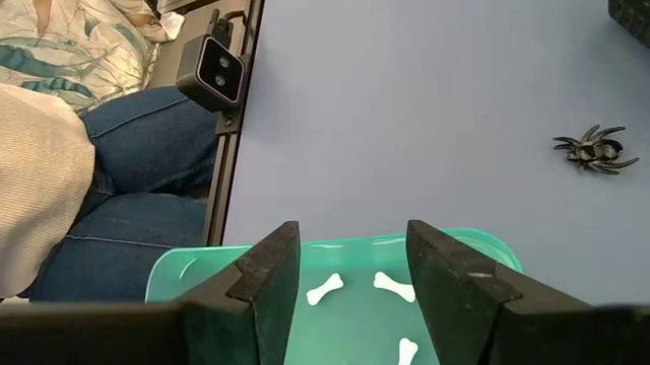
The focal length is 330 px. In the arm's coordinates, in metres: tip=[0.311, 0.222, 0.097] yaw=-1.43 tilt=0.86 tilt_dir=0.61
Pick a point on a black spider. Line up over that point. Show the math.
Black spider: pixel (594, 151)
Where the gripper would land: (421, 271)
Gap right in the picture: about 0.095 m
Gap up in the picture: about 0.054 m
Picture right, in the arm's axes = (cos(yaw), sin(yaw)) = (cos(-1.43), sin(-1.43)) = (0.140, -0.990)
Picture up, in the arm's axes = (-sin(yaw), cos(yaw)) = (0.990, 0.140)
Move = gap right * picture right + gap up * picture up = 0.095 * (0.140, -0.990) + 0.054 * (0.990, 0.140) = (0.067, -0.086) m
Goal = tip + move = (0.311, 0.222) + (0.067, -0.086) = (0.378, 0.136) m
Distance to move = sqrt(0.067^2 + (-0.086)^2) = 0.109 m
Lined up before the move (within 0.02 m)? 0.109 >= 0.02, so no
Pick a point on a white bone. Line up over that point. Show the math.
White bone: pixel (332, 284)
Where the gripper would land: (421, 271)
Gap right in the picture: about -0.055 m
Gap up in the picture: about -0.005 m
Picture right, in the arm's axes = (cos(yaw), sin(yaw)) = (cos(-1.43), sin(-1.43)) = (0.140, -0.990)
Picture up, in the arm's axes = (-sin(yaw), cos(yaw)) = (0.990, 0.140)
Move = gap right * picture right + gap up * picture up = -0.055 * (0.140, -0.990) + (-0.005) * (0.990, 0.140) = (-0.013, 0.054) m
Goal = tip + move = (0.311, 0.222) + (-0.013, 0.054) = (0.298, 0.276) m
Distance to move = sqrt((-0.013)^2 + 0.054^2) = 0.056 m
Lined up before the move (within 0.02 m)? 0.056 >= 0.02, so no
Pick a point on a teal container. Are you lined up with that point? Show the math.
Teal container: pixel (348, 331)
Where the gripper would land: (421, 271)
Gap right in the picture: about -0.046 m
Gap up in the picture: about -0.033 m
Picture right, in the arm's axes = (cos(yaw), sin(yaw)) = (cos(-1.43), sin(-1.43)) = (0.140, -0.990)
Picture up, in the arm's axes = (-sin(yaw), cos(yaw)) = (0.990, 0.140)
Move = gap right * picture right + gap up * picture up = -0.046 * (0.140, -0.990) + (-0.033) * (0.990, 0.140) = (-0.039, 0.041) m
Goal = tip + move = (0.311, 0.222) + (-0.039, 0.041) = (0.272, 0.263) m
Distance to move = sqrt((-0.039)^2 + 0.041^2) = 0.057 m
Lined up (within 0.02 m)? 0.057 >= 0.02, so no
